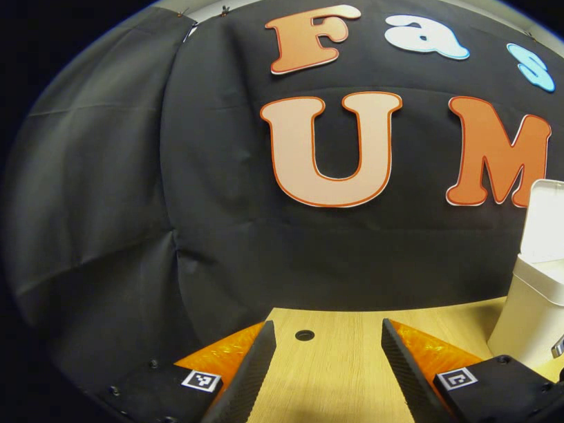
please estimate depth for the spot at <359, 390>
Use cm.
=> 27.9 centimeters
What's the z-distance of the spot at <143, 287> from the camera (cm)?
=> 42.1 centimeters
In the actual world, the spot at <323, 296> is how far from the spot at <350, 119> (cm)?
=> 55.3 centimeters
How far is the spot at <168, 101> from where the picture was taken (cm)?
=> 48.3 centimeters
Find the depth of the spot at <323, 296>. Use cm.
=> 60.6 centimeters
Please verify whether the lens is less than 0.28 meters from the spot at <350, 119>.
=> No
